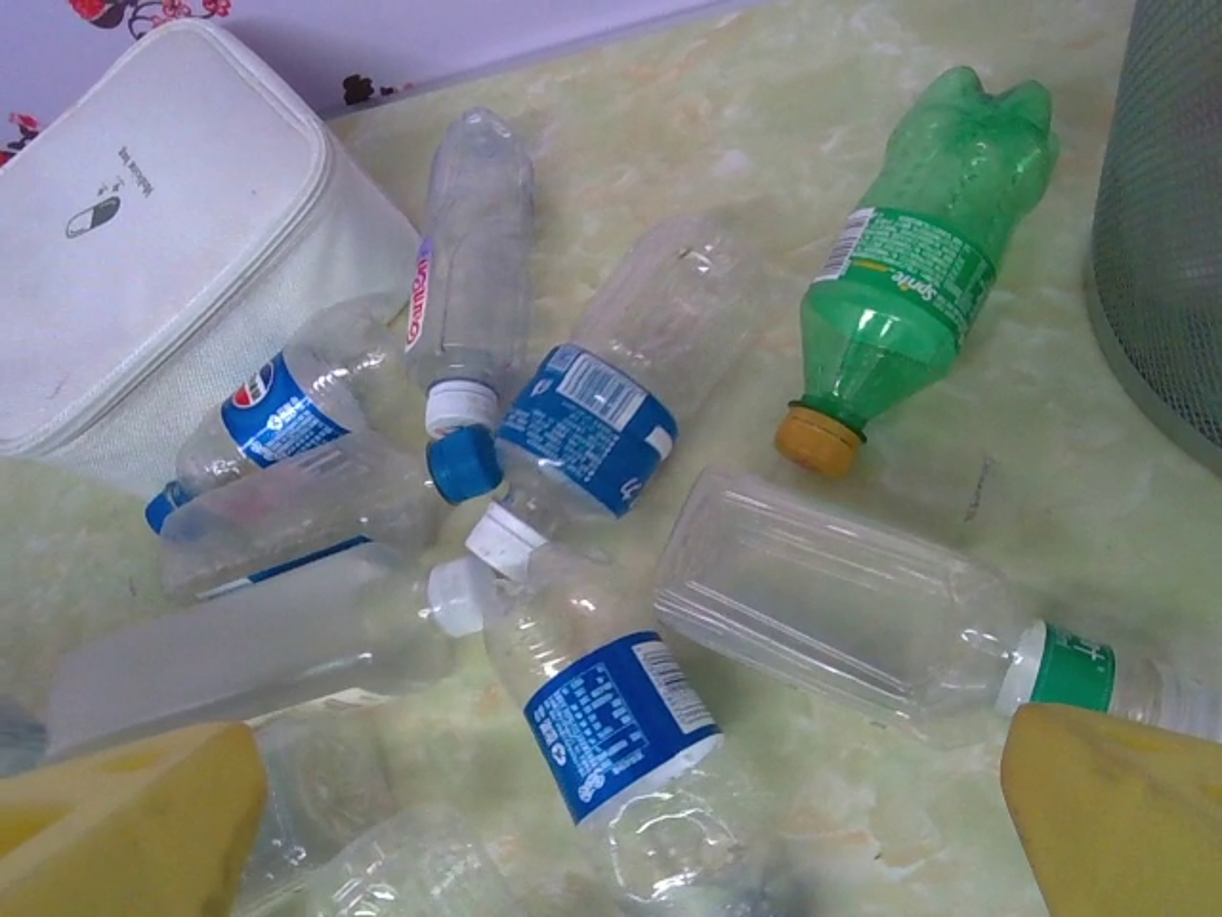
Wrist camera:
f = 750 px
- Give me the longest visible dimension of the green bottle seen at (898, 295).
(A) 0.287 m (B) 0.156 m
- B
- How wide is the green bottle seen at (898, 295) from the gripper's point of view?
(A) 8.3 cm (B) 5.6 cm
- B
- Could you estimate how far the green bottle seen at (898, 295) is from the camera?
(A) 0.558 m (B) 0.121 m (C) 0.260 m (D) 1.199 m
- C
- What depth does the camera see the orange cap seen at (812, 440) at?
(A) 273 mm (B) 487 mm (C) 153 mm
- A
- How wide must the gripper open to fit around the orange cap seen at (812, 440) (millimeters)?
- 20 mm.
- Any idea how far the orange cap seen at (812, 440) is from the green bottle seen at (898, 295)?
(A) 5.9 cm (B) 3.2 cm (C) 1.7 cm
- A
